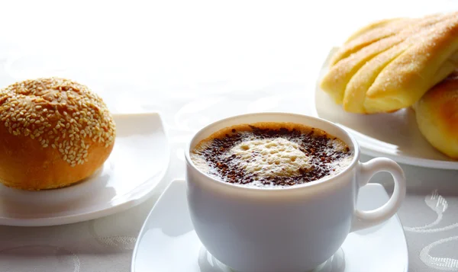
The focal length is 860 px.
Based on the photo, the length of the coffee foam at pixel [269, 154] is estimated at 84 mm.
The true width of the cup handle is 25 mm.
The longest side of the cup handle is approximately 36 mm.
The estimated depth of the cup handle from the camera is 453 mm.
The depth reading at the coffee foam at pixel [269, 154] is 447 mm.
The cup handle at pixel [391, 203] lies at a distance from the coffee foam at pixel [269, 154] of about 69 mm.
